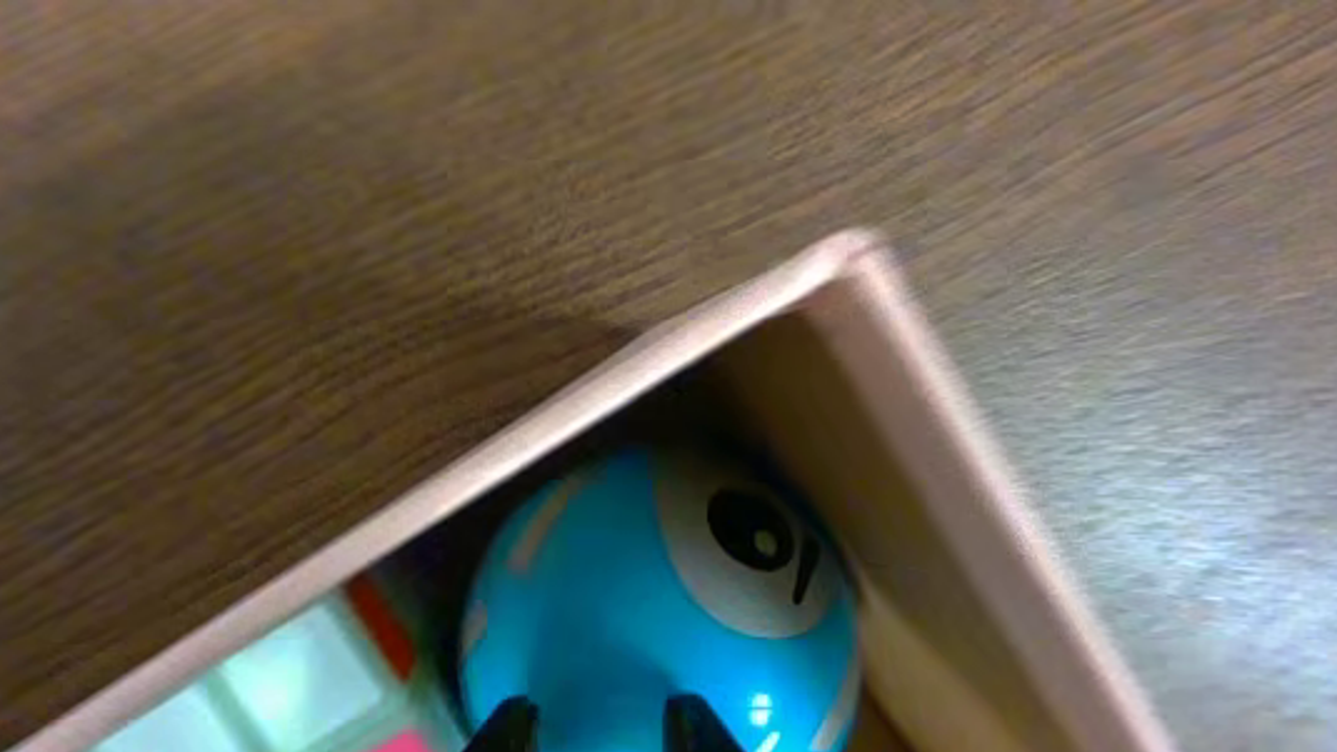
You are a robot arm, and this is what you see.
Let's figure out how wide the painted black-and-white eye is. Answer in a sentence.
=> Side to side, the width of the painted black-and-white eye is about 0.030 meters.
